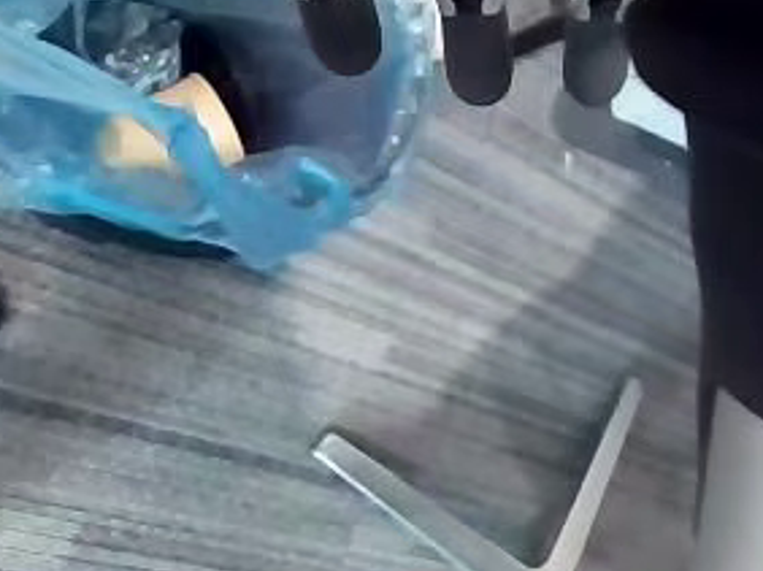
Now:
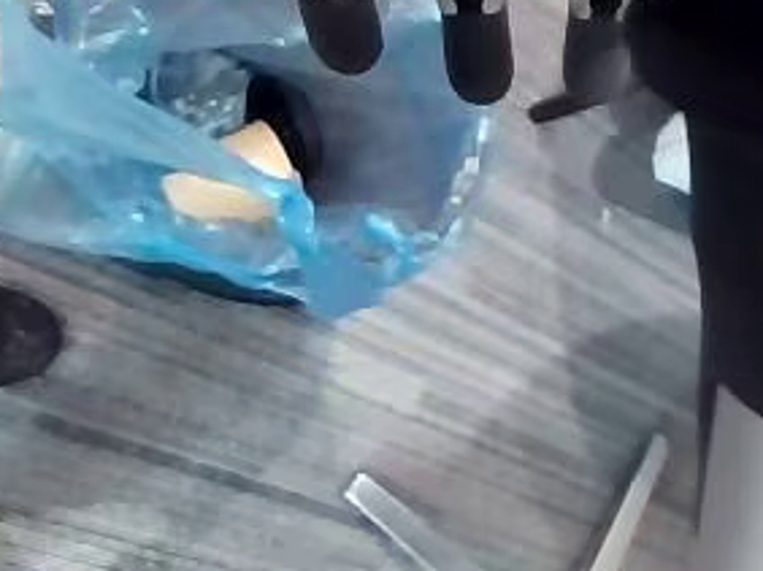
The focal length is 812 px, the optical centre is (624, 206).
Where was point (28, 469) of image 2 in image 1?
out of view
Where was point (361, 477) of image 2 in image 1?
[330, 436]
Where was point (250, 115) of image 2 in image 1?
[185, 69]
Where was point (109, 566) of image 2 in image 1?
[72, 538]
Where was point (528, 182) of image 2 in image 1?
[486, 128]
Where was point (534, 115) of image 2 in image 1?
hidden
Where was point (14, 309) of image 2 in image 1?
out of view
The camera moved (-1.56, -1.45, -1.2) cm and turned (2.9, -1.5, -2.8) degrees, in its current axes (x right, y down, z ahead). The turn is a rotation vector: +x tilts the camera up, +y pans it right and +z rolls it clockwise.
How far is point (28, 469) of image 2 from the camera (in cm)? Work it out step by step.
Same point in image 1: out of view, so can't triangulate
Depth ≈ 54.0 cm
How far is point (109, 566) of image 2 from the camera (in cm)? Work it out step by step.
Same point in image 1: (72, 538)
Lens distortion: small
Corrected for the turn = (72, 538) rotated by (-2.9, 1.5, 2.8) degrees = (75, 553)
Shift in x = 75 − 109 = -34 px
Pixels from centre = 75 − 624 = -549 px
Depth = (focal length × move right − pixels from centre × move ahead) / shift = (812 × (-1.56) − (-549) × (-1.2)) / (-34) = (-1266.72 − 658.8) / (-34) = -1925.52 / (-34) = 56.6 cm
